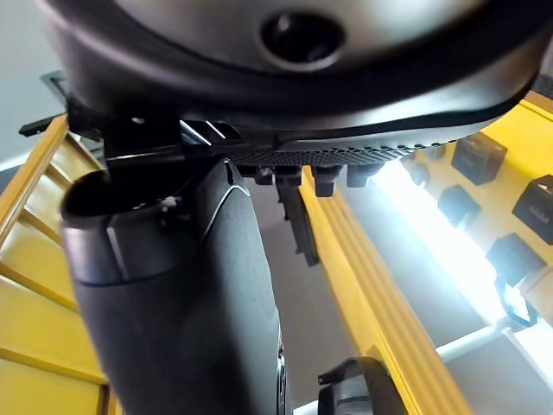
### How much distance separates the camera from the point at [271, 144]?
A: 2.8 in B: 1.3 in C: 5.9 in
A

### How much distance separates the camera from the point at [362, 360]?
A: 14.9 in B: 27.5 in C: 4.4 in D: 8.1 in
A

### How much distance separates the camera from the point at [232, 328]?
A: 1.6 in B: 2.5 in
B

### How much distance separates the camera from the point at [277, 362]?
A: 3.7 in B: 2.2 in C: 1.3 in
A

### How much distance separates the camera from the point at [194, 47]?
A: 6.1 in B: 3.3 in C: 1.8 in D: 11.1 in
C

